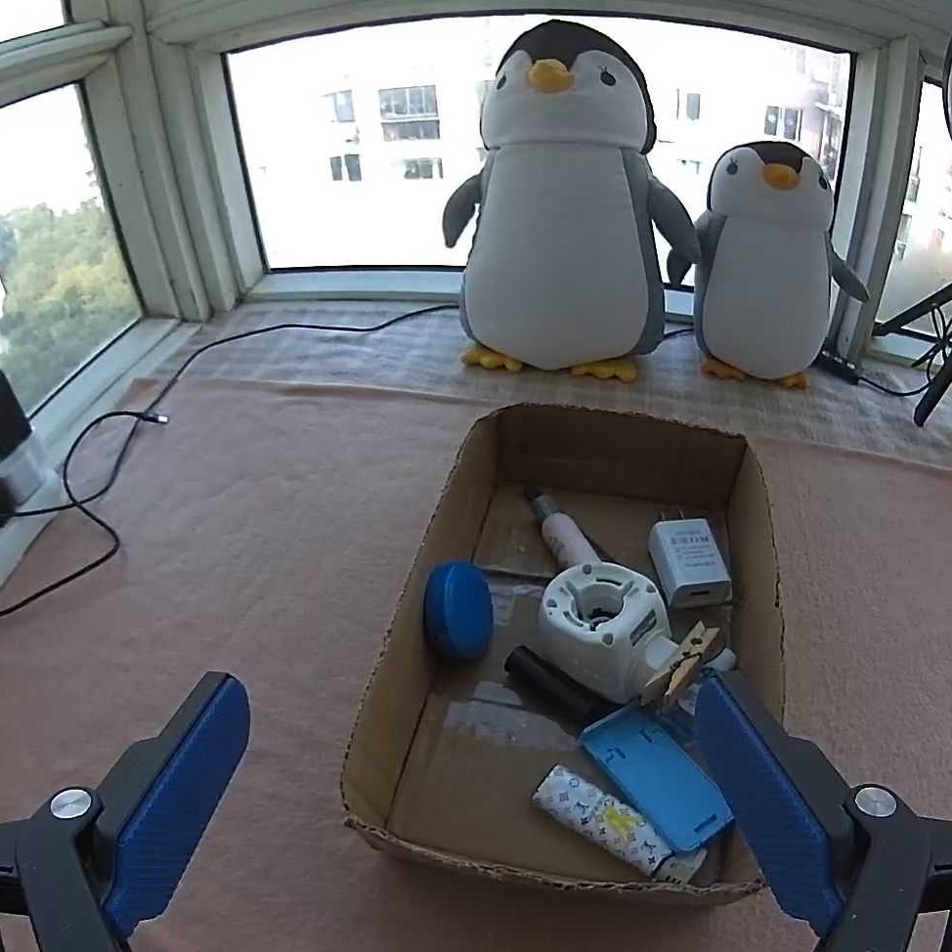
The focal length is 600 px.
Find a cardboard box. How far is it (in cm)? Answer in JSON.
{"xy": [404, 675], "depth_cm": 27.2}
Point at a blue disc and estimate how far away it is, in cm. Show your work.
Position in the image: (458, 611)
Edges: (455, 560), (461, 662)
Apparent size = sqrt((461 - 455)^2 + (662 - 560)^2) = 102 px
Real size ≈ 5.1 cm
Depth = focal length * real size / apparent size = 600 * 5.1 / 102 = 30.0 cm
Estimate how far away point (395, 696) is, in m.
0.262
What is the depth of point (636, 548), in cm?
35.9
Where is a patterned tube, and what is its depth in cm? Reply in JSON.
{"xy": [605, 819], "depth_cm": 23.3}
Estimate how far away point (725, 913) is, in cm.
20.8
